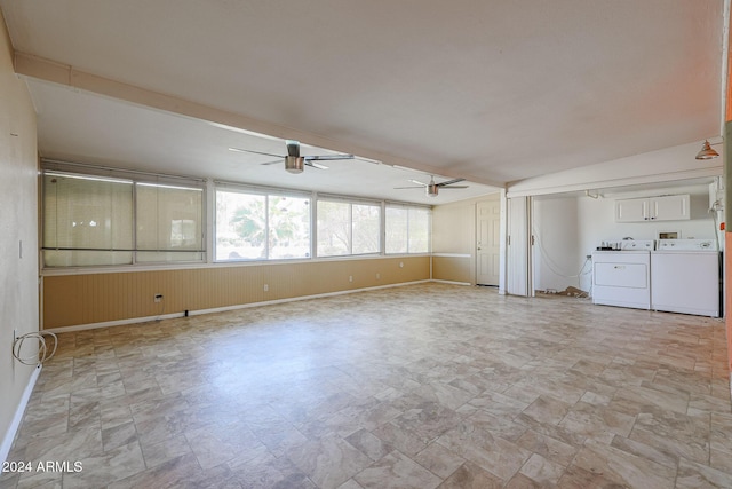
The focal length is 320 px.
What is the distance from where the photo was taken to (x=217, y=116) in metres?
3.04

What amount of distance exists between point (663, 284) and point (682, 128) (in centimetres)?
260

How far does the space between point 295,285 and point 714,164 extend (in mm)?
7322

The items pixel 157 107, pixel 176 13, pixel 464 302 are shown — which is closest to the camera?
pixel 176 13

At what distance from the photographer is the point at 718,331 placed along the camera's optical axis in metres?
4.29

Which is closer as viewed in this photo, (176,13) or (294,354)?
(176,13)

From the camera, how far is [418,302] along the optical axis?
21.6ft

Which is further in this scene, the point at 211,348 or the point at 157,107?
the point at 211,348

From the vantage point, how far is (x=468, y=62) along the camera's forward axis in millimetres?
2447

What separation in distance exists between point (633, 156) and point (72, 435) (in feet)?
25.4

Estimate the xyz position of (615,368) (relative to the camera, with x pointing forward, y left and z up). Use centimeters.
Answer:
(311, -243, -120)

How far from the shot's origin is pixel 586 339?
4008 mm

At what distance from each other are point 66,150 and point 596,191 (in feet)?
28.9

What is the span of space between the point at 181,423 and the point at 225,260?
13.4 ft

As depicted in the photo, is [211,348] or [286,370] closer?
[286,370]

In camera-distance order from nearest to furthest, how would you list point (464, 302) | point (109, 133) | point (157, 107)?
point (157, 107) < point (109, 133) < point (464, 302)

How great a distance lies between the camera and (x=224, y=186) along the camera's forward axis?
5867mm

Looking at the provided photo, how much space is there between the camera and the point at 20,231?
7.85ft

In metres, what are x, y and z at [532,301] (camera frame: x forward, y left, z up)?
(6.55, -3.42, -1.17)

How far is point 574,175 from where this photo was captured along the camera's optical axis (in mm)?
6133

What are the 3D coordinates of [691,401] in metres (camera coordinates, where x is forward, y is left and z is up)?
(2.48, -2.53, -1.22)

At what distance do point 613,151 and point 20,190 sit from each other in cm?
720

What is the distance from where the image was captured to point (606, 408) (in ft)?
7.81
